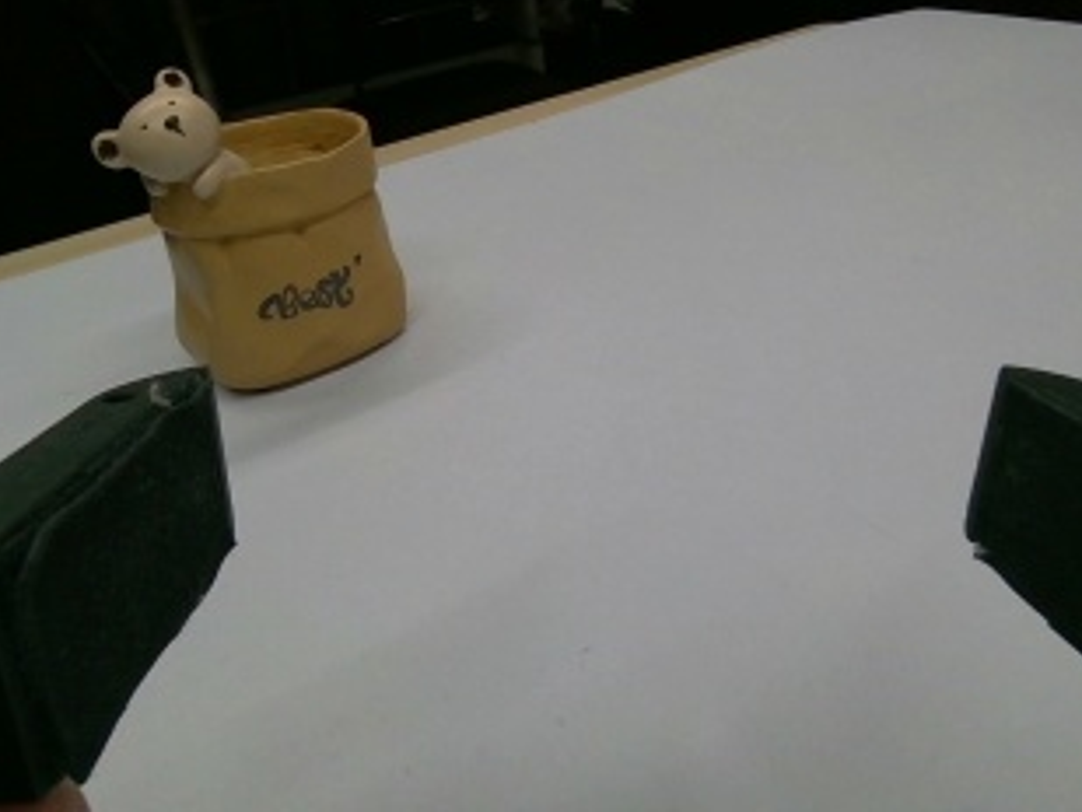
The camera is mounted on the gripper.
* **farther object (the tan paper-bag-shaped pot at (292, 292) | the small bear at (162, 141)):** tan paper-bag-shaped pot
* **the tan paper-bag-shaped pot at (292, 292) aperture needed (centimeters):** 7.2
